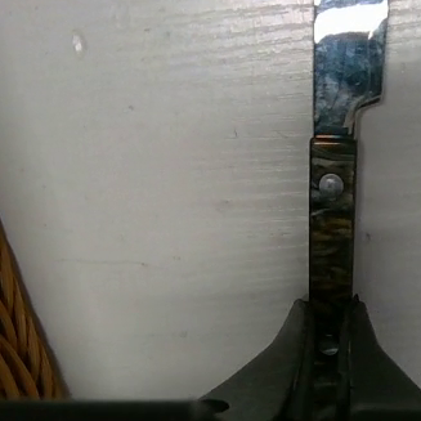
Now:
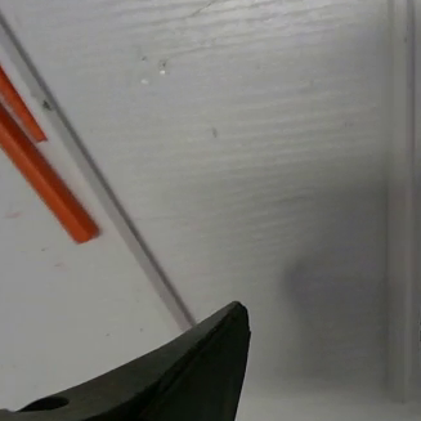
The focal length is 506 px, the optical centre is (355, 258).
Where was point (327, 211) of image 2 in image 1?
out of view
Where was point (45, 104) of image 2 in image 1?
out of view
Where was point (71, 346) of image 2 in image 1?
out of view
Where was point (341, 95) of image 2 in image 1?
out of view
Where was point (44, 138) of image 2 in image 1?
out of view
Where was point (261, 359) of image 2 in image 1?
out of view
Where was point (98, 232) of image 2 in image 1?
out of view
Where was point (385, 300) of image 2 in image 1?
out of view
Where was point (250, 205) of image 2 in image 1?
out of view
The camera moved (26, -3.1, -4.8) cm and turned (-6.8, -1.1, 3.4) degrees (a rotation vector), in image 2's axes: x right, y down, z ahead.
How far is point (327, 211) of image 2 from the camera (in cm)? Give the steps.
Same point in image 1: out of view, so can't triangulate
Depth ≈ 16.3 cm
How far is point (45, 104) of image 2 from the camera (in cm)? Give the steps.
Same point in image 1: out of view, so can't triangulate
Depth ≈ 15.1 cm
